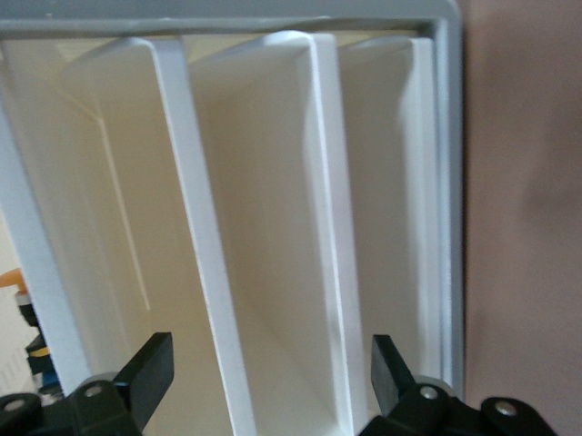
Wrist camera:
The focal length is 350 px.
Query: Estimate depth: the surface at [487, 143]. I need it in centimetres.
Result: 19.4 centimetres
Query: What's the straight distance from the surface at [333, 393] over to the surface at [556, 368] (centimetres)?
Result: 12.9 centimetres
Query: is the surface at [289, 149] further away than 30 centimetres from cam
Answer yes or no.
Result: no
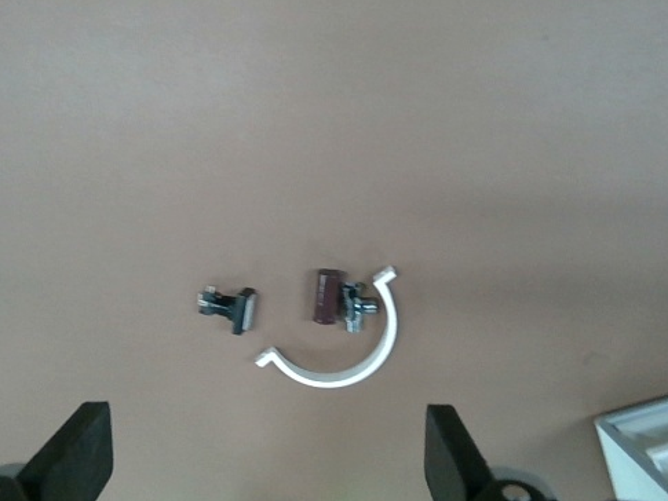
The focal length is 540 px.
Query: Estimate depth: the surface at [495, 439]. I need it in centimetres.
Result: 69.7 centimetres
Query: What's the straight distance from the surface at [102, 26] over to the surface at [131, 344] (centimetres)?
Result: 37.8 centimetres
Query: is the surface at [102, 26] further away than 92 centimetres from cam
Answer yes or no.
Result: no
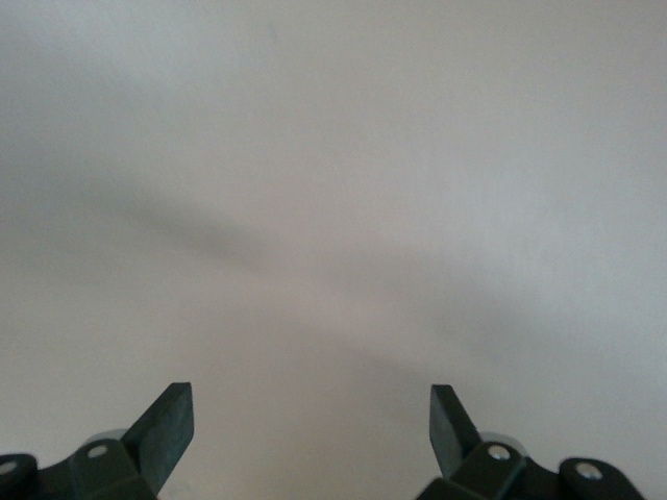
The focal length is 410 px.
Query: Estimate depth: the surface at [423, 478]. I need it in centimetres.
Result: 37.5 centimetres
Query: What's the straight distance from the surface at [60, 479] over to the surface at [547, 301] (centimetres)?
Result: 34.6 centimetres
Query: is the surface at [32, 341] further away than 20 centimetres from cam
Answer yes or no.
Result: yes
